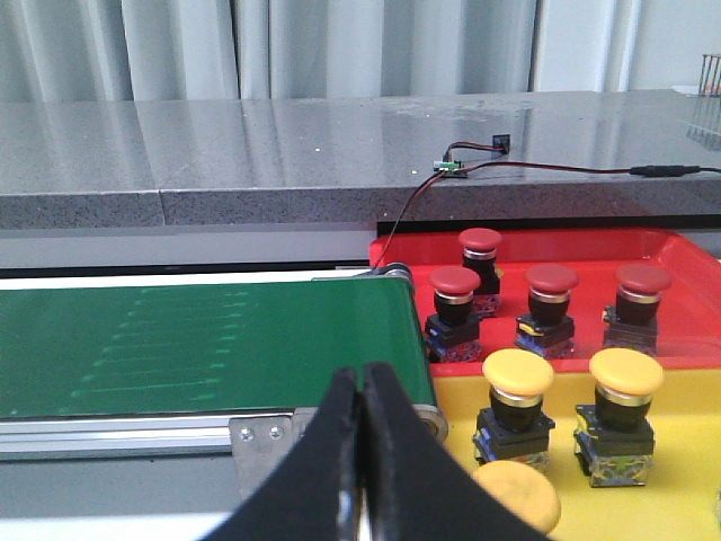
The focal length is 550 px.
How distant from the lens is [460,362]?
43.0 centimetres

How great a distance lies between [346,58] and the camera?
1.237 m

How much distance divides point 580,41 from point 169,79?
0.903m

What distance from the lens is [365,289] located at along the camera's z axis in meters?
0.416

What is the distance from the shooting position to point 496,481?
0.781 feet

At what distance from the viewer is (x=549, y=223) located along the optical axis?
605mm

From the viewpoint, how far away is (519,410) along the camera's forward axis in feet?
0.999

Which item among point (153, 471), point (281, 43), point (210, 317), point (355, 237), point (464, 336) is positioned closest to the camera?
point (153, 471)

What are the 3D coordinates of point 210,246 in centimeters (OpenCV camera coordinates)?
(-16.2, -1.3, 61.3)

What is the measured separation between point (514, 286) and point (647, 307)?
0.168 meters

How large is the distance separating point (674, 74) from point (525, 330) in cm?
101.8

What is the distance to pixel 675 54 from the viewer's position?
3.775ft

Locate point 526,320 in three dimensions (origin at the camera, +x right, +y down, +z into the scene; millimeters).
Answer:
(128, 48, 421)

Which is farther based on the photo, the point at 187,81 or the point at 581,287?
the point at 187,81

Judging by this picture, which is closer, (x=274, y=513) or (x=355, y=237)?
(x=274, y=513)

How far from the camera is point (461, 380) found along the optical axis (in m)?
0.381

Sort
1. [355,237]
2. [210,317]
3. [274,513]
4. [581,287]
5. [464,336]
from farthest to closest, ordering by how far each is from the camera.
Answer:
1. [355,237]
2. [581,287]
3. [464,336]
4. [210,317]
5. [274,513]

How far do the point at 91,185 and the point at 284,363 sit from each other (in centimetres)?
38.2

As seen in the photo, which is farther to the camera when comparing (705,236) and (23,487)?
(705,236)

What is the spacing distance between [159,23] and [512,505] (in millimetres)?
1285

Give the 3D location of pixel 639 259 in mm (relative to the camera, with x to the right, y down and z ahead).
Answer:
(304, 2, 603)

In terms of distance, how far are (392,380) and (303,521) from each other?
43 mm

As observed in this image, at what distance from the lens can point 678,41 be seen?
3.743 ft
